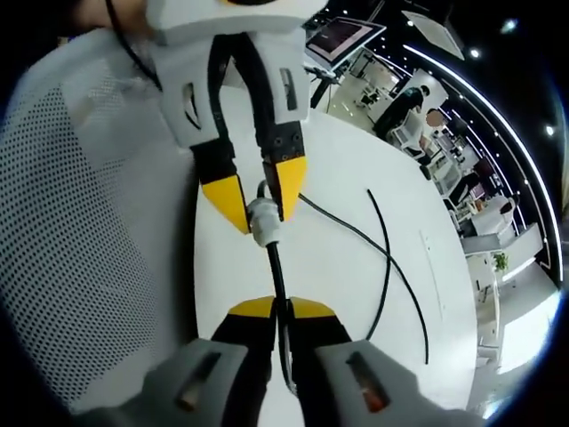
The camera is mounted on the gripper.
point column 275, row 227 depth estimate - 12 cm
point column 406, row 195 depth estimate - 53 cm
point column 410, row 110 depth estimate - 188 cm
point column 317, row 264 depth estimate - 26 cm
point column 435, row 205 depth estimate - 67 cm
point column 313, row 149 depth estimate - 41 cm
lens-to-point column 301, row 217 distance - 29 cm
